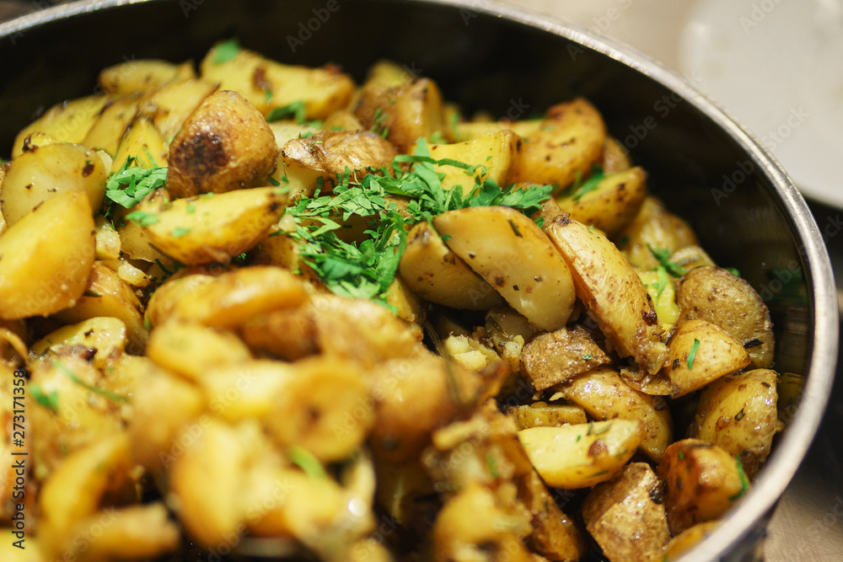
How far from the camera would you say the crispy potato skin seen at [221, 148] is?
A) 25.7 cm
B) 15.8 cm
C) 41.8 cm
A) 25.7 cm
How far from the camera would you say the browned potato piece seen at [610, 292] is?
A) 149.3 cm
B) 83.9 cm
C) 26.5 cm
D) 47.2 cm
C) 26.5 cm
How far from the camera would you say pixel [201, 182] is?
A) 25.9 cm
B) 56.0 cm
A) 25.9 cm
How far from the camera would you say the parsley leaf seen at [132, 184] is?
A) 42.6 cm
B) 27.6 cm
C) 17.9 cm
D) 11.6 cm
B) 27.6 cm
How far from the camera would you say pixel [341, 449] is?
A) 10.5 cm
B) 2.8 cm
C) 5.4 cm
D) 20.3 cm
D) 20.3 cm
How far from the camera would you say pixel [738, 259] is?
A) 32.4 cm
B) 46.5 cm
A) 32.4 cm
